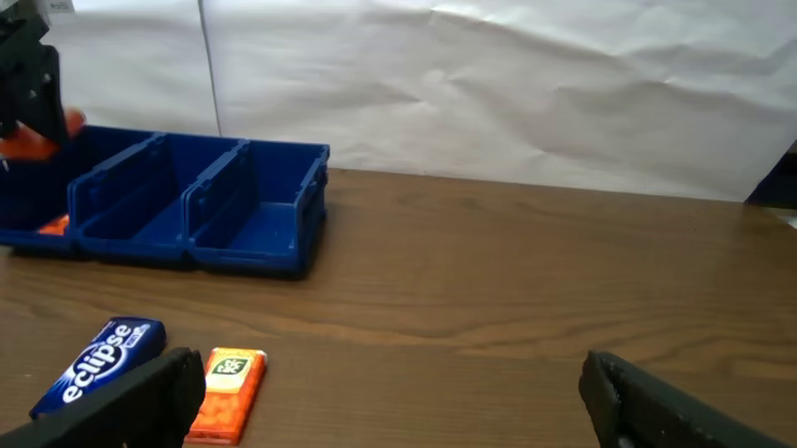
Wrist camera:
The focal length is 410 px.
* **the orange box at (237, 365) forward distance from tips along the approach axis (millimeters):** 119
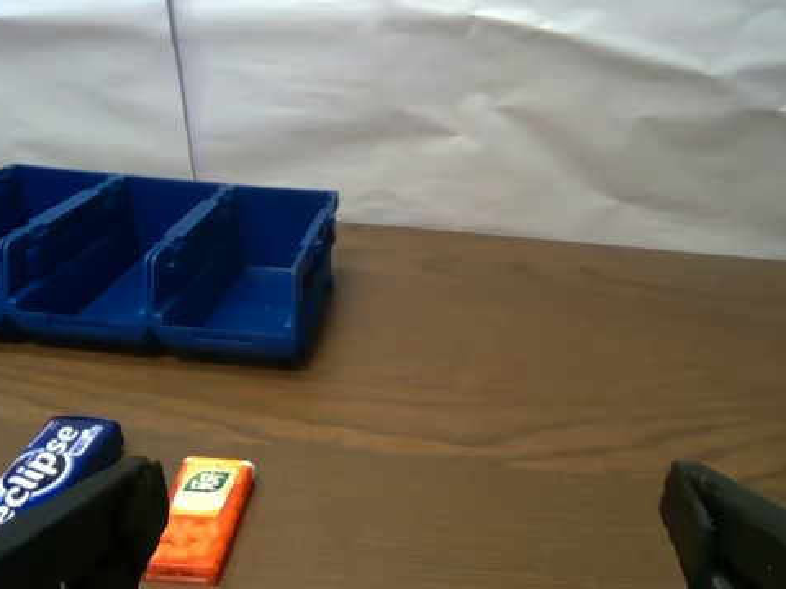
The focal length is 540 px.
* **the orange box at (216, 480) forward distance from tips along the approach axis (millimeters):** 120
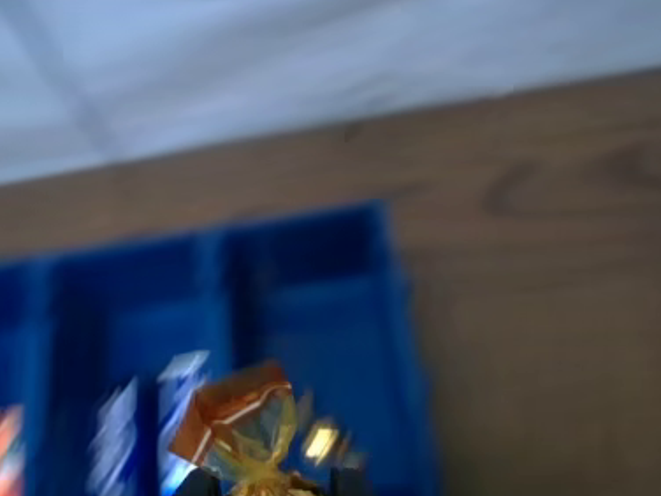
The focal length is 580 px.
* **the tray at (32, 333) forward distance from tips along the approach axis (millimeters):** 193
